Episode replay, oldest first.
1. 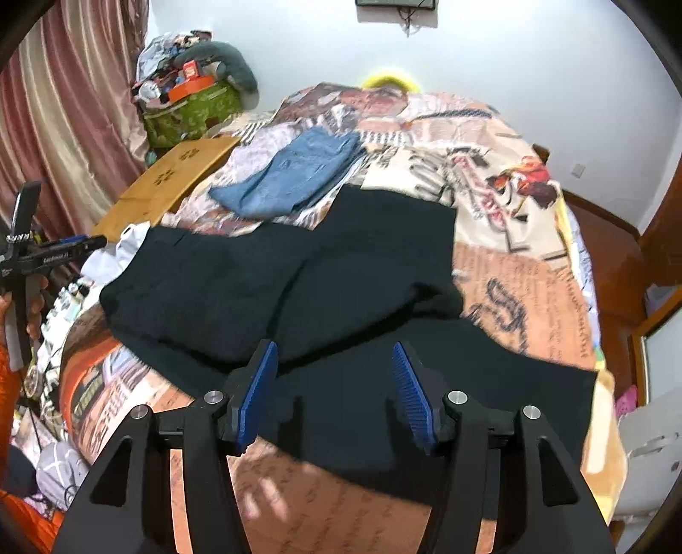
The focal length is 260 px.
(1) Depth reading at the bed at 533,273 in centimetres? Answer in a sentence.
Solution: I'd estimate 28.5 cm.
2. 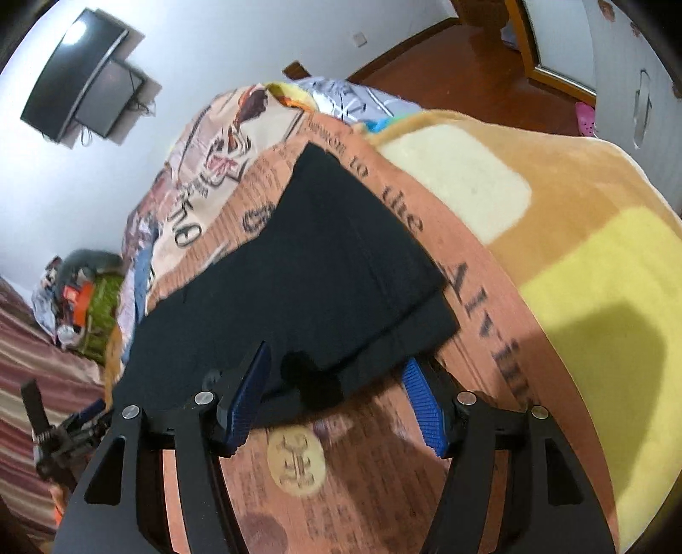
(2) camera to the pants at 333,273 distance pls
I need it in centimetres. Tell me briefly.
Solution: Around 14.7 cm.
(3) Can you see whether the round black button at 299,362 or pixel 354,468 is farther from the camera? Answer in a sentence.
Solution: The round black button at 299,362 is the more distant one.
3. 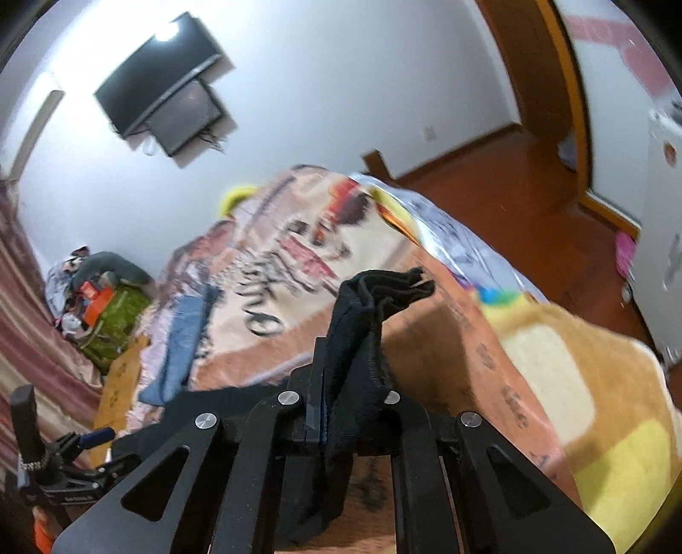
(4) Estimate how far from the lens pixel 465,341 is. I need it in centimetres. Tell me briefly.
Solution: Close to 21.7 cm.
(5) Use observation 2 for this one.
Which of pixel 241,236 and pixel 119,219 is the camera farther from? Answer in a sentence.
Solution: Pixel 119,219, it's more distant.
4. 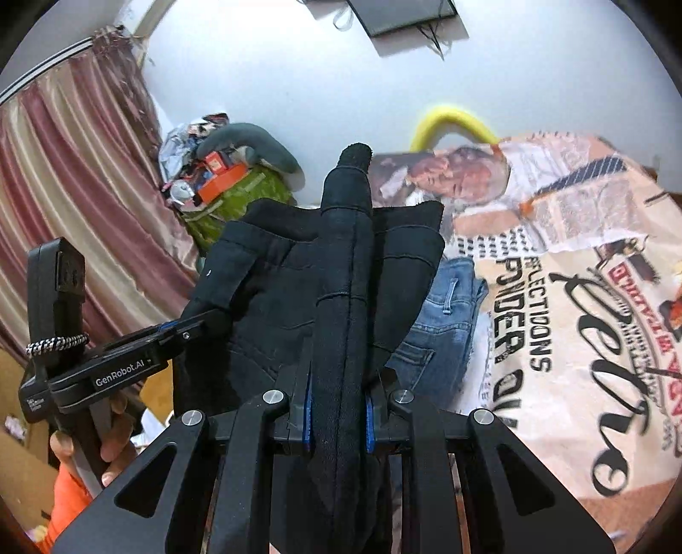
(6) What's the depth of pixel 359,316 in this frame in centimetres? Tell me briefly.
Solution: Around 9.9 cm.
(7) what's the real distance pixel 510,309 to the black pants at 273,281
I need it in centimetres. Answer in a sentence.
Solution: It comes to 23.5 cm.
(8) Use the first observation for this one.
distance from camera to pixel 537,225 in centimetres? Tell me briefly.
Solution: Depth: 32.5 cm.
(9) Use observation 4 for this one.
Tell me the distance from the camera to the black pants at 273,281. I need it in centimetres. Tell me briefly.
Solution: 17.4 cm or so.
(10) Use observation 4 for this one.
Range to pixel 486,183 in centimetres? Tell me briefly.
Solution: Roughly 38.4 cm.
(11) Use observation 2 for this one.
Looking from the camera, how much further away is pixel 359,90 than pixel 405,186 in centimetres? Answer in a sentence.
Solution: Pixel 359,90 is 16.3 cm farther back.
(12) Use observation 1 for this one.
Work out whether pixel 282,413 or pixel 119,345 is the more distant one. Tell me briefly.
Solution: Pixel 119,345.
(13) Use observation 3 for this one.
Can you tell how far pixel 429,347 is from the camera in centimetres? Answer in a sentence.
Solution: I'd estimate 23.5 cm.
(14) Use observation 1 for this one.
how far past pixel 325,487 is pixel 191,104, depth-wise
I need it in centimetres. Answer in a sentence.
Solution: I'd say 95.1 cm.
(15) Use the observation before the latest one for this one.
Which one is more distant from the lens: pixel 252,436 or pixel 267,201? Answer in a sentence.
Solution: That would be pixel 267,201.
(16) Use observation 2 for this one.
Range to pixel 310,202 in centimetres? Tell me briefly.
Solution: Approximately 18.5 cm.
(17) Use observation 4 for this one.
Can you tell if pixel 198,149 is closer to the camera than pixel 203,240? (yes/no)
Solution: yes
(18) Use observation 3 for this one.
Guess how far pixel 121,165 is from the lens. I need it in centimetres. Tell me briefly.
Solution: Estimated at 110.5 cm.
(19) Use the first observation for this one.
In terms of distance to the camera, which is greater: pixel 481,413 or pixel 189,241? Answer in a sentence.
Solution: Pixel 189,241, it's more distant.
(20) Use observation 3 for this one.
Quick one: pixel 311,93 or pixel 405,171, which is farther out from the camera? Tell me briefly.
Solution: Pixel 405,171, I'd say.
